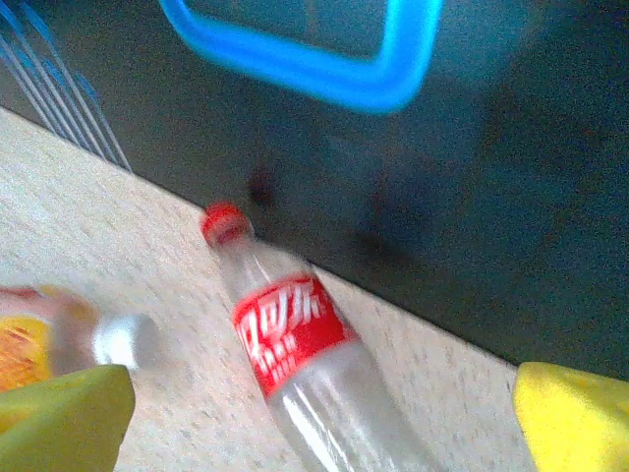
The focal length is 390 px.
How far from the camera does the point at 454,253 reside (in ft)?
0.632

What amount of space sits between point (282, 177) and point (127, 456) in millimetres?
180

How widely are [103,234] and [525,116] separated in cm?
29.9

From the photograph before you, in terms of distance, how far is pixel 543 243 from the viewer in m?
0.159

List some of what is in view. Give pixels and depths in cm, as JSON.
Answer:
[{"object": "dark back wall", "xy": [414, 187], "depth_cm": 17.6}]

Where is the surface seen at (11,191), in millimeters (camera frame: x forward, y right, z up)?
(335, -268, 43)

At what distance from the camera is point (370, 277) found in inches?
9.94

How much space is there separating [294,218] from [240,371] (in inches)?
4.00

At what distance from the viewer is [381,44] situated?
0.136m

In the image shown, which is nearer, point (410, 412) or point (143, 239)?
point (410, 412)

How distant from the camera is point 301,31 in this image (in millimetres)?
150

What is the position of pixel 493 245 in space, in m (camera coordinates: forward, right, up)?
(0.175, 0.081, -0.002)

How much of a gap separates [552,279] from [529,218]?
0.120 feet

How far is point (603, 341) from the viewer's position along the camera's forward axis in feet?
0.591

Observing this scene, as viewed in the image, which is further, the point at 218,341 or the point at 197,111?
the point at 218,341

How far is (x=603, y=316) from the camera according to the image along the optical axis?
16.9 cm

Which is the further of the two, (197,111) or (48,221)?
(48,221)

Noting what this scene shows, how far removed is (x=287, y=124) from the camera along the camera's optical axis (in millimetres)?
192
